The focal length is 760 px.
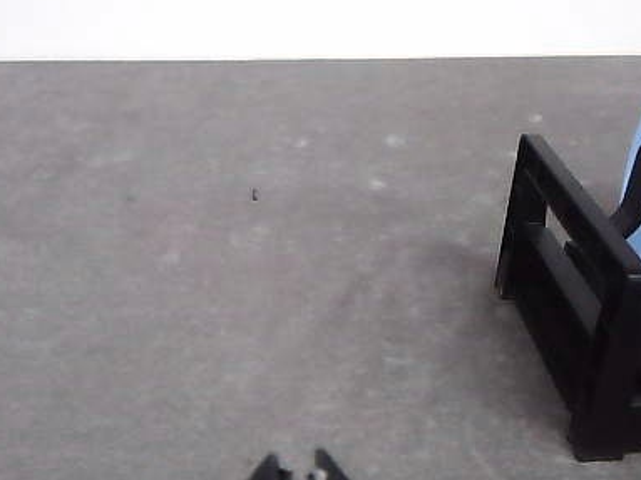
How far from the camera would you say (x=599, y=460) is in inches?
10.93

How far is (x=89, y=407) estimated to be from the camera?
301 mm

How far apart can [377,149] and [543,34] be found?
26.3 centimetres

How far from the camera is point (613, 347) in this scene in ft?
0.837

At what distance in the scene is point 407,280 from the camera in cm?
38.5

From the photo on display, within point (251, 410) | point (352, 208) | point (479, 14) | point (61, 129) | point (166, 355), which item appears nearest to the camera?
point (251, 410)

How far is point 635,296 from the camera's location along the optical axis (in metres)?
0.244

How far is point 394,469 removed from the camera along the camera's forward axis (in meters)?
0.273

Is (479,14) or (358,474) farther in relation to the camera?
(479,14)

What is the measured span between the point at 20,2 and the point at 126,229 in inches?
14.34

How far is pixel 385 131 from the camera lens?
0.559 meters

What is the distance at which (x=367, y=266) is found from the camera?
1.300ft

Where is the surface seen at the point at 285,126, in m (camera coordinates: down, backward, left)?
(-0.084, -0.571, 0.026)

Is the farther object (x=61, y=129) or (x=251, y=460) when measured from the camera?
(x=61, y=129)

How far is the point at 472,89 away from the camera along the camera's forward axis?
25.07 inches

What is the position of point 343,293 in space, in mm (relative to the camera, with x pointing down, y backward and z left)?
(26, -374, -12)

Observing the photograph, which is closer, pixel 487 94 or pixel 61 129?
pixel 61 129

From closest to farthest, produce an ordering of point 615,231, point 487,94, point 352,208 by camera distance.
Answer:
point 615,231
point 352,208
point 487,94

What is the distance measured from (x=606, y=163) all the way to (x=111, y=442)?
1.215 ft

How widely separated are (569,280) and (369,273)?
0.364 feet

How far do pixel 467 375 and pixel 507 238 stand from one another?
76mm

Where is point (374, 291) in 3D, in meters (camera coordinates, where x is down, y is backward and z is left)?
(0.026, -0.375, -0.026)

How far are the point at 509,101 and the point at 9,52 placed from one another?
17.71 inches
